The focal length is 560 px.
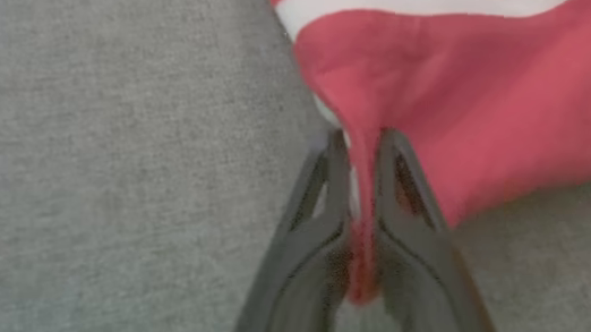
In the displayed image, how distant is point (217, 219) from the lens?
0.126 metres

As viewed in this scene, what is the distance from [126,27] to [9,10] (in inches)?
1.36

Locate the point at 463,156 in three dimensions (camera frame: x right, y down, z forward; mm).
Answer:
(37, -2, 120)

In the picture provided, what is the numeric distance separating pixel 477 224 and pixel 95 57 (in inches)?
4.27

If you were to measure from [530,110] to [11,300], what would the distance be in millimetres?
117

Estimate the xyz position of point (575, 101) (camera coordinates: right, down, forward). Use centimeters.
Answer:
(6.9, -1.6, 12.9)

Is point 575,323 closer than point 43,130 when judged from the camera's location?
Yes

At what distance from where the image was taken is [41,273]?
0.385 feet

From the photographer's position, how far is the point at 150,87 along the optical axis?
147mm

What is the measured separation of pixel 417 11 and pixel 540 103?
0.038 meters

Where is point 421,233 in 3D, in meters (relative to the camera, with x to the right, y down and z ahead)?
(0.018, 0.009, 0.078)

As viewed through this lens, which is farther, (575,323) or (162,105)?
(162,105)

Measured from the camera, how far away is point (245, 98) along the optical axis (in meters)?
0.147

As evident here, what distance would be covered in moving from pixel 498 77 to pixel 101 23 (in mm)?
112

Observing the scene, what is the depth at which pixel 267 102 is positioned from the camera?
14.6 cm

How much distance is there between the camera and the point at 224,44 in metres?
0.159

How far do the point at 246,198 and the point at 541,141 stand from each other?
0.227 ft

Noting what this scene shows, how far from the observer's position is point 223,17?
0.166 meters

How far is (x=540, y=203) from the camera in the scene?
0.434ft

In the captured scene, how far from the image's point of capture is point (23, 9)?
0.538 feet
